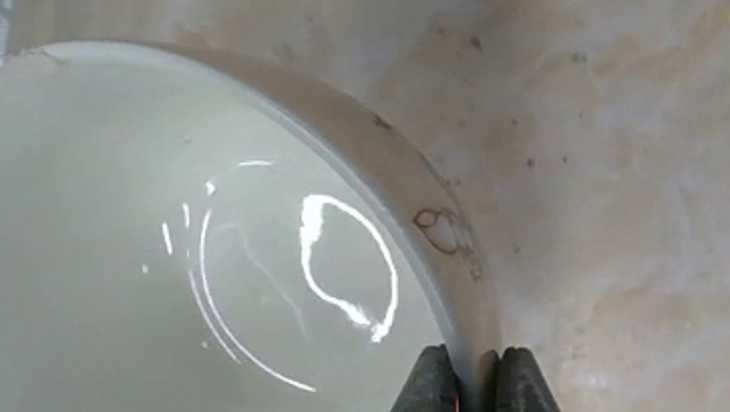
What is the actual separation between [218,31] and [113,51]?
0.141 meters

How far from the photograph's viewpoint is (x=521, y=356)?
132 mm

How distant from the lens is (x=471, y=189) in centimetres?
25.5

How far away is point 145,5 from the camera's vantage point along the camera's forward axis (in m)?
0.280

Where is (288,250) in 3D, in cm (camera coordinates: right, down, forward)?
(-1.6, 1.0, 19.6)

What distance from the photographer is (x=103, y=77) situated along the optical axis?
149 millimetres

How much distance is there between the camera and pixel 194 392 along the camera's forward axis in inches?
7.79

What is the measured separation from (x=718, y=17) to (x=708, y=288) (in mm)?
76

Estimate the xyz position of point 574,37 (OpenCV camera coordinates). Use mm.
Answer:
(59, -47, 238)

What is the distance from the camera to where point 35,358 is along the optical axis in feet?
0.612

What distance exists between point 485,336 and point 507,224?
4.83 inches

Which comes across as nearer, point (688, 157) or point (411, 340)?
point (411, 340)

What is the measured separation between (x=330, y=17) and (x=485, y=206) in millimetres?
71

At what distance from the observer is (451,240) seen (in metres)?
0.134

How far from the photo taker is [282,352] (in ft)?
0.658

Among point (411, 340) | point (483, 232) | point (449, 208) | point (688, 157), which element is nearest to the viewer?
point (449, 208)

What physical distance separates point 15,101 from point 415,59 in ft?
0.415

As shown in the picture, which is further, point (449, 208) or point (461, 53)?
point (461, 53)

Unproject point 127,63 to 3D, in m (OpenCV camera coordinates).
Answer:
(-0.034, -0.021, 0.138)

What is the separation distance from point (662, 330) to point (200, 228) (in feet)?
0.436

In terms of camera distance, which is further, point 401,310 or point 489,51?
point 489,51

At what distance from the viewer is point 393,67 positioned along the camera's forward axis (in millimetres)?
257

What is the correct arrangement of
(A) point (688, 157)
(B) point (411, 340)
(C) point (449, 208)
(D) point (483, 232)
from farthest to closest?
1. (D) point (483, 232)
2. (A) point (688, 157)
3. (B) point (411, 340)
4. (C) point (449, 208)
